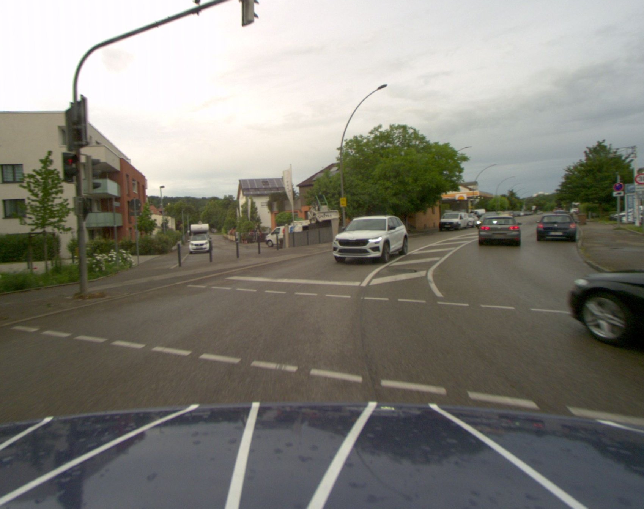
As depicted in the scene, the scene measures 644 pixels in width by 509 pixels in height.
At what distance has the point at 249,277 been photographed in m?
10.5

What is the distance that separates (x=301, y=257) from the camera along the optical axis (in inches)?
612

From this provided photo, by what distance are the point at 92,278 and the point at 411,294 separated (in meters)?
9.38

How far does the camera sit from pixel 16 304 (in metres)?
6.49

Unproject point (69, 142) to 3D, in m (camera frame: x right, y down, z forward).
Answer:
(-5.35, -2.37, 6.31)

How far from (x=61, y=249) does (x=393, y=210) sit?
26886mm

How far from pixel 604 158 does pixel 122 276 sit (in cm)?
5230

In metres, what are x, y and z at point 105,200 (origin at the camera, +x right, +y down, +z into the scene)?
(-21.53, -5.30, 30.63)

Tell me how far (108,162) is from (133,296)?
24.9 m

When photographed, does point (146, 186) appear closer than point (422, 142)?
No

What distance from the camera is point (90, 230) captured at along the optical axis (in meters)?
27.5

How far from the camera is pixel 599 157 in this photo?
148 feet

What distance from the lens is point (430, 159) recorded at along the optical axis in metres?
30.8

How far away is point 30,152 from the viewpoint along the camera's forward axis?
23.6 metres

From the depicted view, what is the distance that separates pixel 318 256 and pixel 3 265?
65.7ft

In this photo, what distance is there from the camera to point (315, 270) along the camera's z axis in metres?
12.0

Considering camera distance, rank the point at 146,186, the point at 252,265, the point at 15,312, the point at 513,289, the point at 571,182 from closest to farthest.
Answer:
the point at 15,312 < the point at 513,289 < the point at 252,265 < the point at 146,186 < the point at 571,182

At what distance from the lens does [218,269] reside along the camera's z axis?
38.3 feet

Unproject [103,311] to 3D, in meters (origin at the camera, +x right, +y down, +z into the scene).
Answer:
(-4.31, 1.13, 6.21)

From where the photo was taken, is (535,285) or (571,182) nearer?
(535,285)

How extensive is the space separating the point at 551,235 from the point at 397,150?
15.9m

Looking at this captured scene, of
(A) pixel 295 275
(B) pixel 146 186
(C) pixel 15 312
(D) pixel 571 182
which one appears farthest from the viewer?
(D) pixel 571 182

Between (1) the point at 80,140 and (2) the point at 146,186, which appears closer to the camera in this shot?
(1) the point at 80,140
